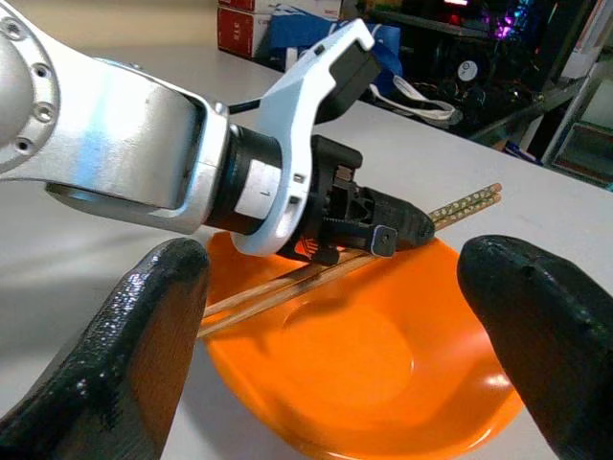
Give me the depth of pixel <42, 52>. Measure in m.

0.126 m.

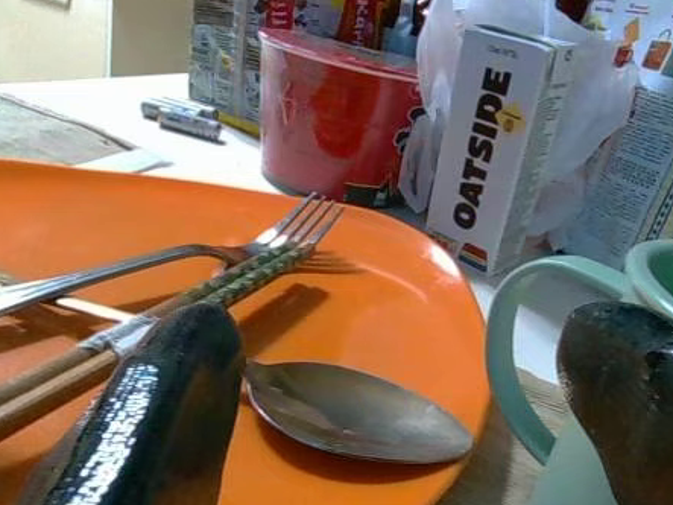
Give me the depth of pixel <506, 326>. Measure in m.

0.173 m.

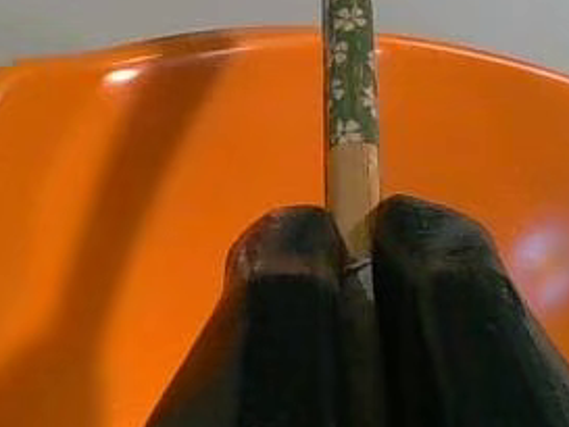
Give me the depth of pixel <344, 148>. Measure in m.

0.101 m.

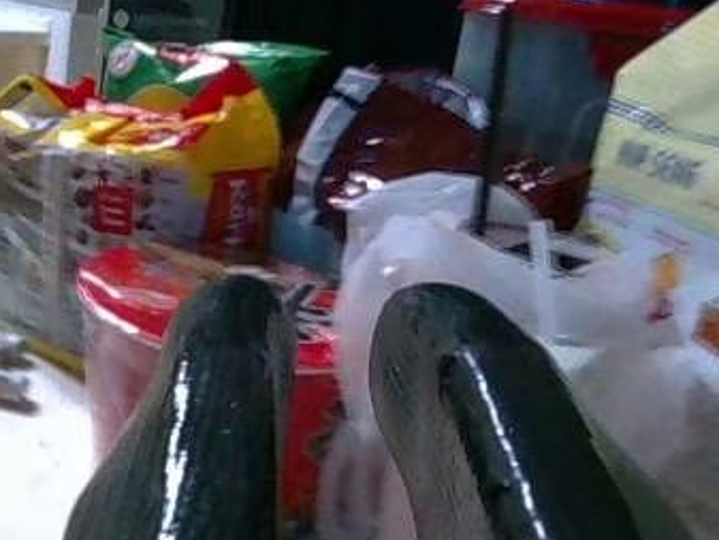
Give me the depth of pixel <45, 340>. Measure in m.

0.427 m.

